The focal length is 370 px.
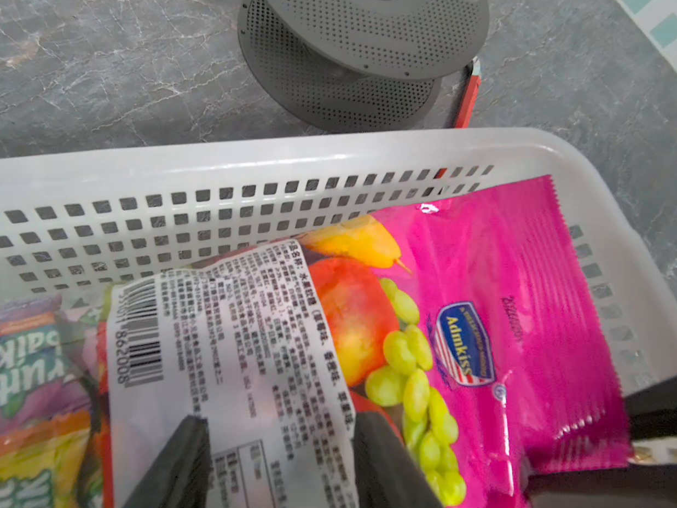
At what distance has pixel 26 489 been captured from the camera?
83 mm

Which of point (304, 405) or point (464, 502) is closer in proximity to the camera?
point (304, 405)

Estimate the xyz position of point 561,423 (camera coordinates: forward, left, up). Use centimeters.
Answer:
(15.5, -8.0, -5.8)

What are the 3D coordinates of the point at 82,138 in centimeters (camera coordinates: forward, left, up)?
(22.8, 18.0, 7.6)

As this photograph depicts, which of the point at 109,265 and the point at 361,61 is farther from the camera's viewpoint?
the point at 361,61

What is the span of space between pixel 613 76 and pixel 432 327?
1.546 feet

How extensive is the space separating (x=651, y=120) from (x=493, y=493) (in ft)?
1.568

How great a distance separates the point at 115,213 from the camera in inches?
5.49

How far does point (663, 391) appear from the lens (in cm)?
15.9

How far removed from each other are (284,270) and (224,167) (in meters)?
0.051

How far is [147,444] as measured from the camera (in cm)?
9.3

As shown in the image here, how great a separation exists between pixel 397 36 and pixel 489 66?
179 millimetres

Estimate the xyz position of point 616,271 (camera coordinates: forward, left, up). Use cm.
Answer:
(22.1, -14.2, -0.8)

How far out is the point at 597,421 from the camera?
0.155 metres

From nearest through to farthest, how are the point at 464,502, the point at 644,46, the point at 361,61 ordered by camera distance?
the point at 464,502, the point at 361,61, the point at 644,46

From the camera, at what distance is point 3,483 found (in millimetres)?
82

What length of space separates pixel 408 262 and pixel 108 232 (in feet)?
0.421

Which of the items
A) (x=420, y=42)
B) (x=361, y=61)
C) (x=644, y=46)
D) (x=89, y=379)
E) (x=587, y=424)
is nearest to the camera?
(x=89, y=379)

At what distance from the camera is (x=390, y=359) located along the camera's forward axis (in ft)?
0.426

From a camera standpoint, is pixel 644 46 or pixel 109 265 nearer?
pixel 109 265

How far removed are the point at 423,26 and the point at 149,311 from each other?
0.273 m

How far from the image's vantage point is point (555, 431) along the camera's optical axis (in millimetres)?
156

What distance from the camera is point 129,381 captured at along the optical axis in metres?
0.098
